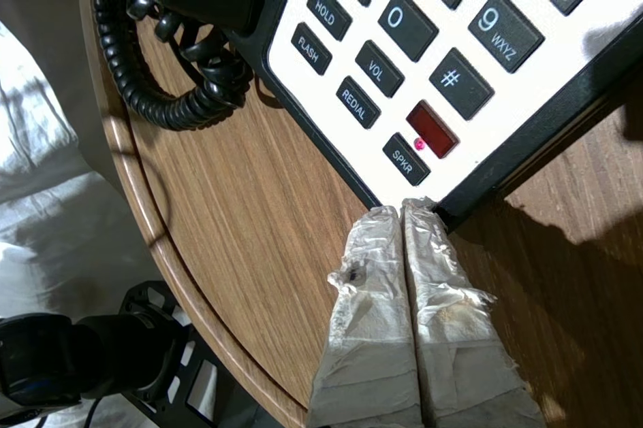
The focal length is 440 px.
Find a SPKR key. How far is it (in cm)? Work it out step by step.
Position in the image: (406, 158)
Edges: (389, 140), (422, 180)
Apparent span = √((422 - 389)² + (180 - 140)²) = 52 px
Real span ≈ 1.5 cm
Depth = focal length · real span / apparent span = 440 · 1.5 / 52 = 12.7 cm
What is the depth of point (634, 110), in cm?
11.7
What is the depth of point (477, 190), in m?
0.12
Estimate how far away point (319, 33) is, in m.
0.13
